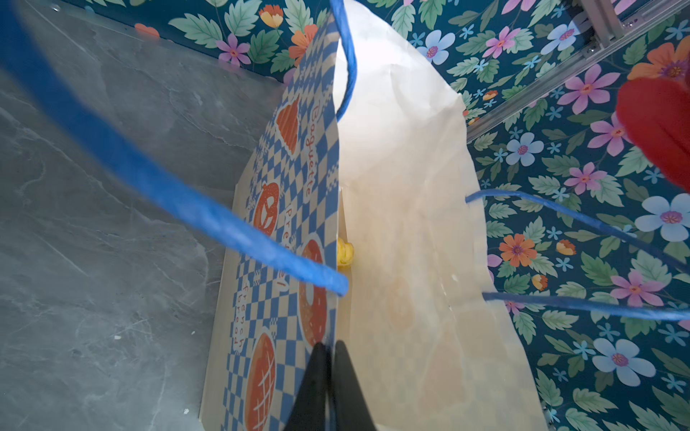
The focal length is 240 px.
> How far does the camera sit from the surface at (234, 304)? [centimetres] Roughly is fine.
24 centimetres.
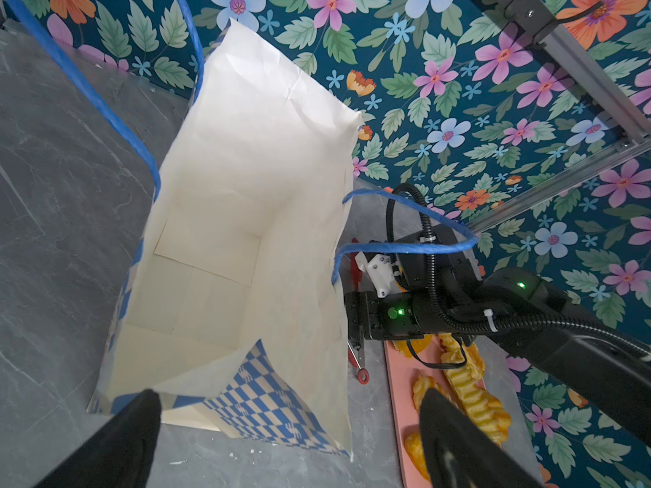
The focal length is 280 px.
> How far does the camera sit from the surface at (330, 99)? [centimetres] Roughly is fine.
28 centimetres.
